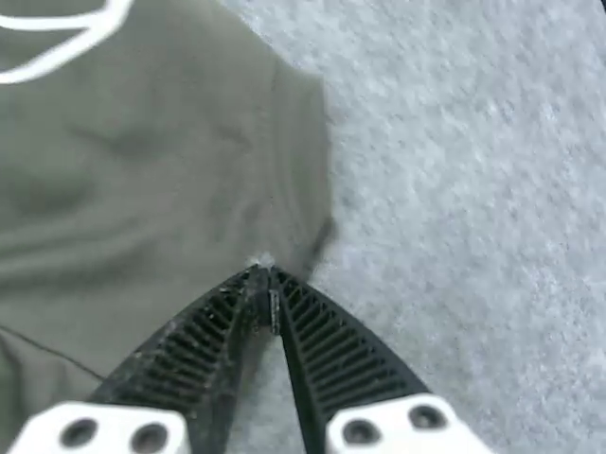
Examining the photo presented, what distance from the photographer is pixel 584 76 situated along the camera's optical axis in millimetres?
220

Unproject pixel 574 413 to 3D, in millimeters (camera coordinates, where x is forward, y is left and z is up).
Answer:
(211, -136, -93)

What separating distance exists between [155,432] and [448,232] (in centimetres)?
16.2

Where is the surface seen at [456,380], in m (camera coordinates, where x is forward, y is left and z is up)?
(0.199, -0.073, -0.072)

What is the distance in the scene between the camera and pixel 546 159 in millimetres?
214

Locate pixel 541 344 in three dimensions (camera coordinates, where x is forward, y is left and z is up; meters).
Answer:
(0.209, -0.118, -0.058)

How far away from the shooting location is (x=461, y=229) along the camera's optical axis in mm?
203

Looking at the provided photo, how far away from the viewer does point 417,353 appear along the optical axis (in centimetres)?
19.6

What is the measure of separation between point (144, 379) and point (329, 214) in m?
0.119

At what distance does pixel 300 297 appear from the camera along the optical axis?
0.401ft

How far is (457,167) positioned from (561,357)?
106mm

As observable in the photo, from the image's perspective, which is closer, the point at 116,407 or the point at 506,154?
the point at 116,407

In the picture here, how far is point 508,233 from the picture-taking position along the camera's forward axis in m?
0.208

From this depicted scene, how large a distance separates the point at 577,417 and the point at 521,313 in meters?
0.060

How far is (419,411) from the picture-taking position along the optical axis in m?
0.080

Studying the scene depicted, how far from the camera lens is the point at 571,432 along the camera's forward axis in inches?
8.24

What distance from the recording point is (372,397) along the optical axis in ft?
0.280

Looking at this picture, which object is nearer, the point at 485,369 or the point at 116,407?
the point at 116,407

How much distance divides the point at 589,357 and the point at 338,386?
18.9 centimetres

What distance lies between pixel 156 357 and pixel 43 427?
0.024 metres
